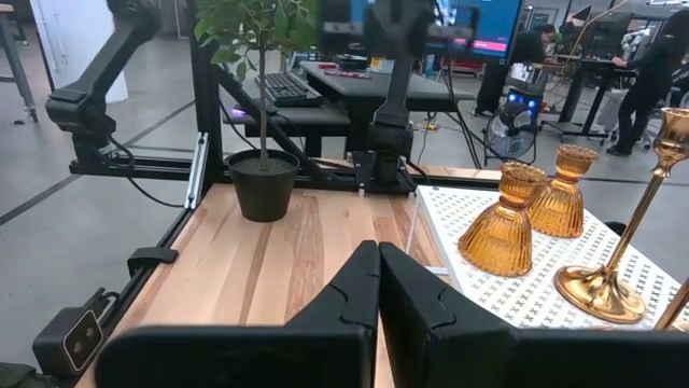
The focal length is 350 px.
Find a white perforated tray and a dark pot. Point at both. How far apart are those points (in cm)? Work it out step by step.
White perforated tray: at (522, 300), depth ≈ 28.2 cm
Dark pot: at (262, 186), depth ≈ 56.4 cm
Gap across the image ≈ 29.5 cm
Depth gap = 56.4 - 28.2 = 28.2 cm
Total distance = sqrt(gap across the image^2 + depth gap^2) = sqrt(29.5^2 + 28.2^2) = 40.8 cm
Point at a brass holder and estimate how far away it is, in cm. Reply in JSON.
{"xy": [589, 287], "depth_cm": 28.8}
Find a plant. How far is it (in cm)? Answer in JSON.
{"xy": [262, 26], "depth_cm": 46.9}
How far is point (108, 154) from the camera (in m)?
0.714
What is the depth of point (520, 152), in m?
3.577
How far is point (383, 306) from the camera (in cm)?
8.7
